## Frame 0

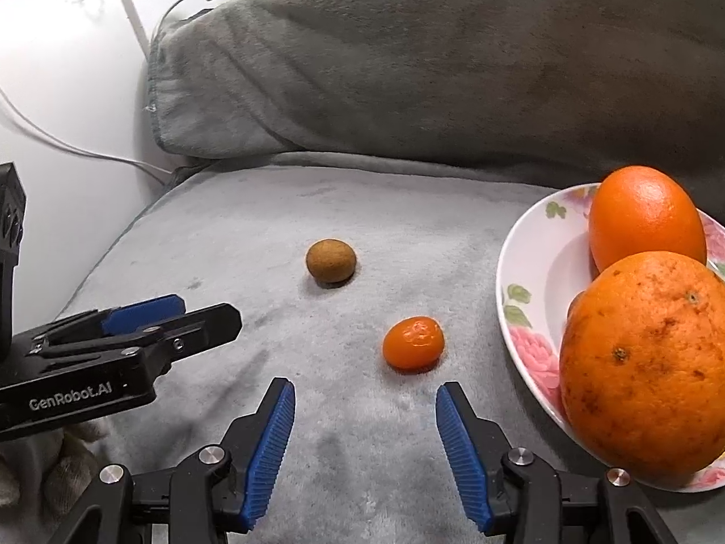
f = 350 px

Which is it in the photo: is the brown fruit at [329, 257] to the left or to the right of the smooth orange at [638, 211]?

Left

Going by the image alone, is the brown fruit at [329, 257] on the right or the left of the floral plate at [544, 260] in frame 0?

Left

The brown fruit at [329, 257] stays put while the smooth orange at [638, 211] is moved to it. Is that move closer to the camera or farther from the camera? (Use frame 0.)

Farther

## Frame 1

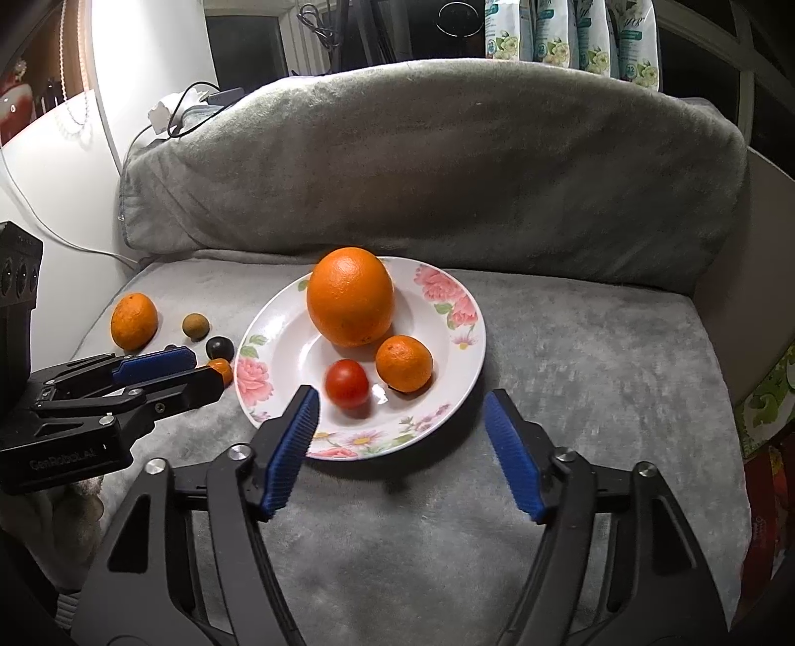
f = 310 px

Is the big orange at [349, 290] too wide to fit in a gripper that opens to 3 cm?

Yes

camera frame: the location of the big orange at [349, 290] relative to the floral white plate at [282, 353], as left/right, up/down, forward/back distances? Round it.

Right 6 cm / up 5 cm / back 3 cm

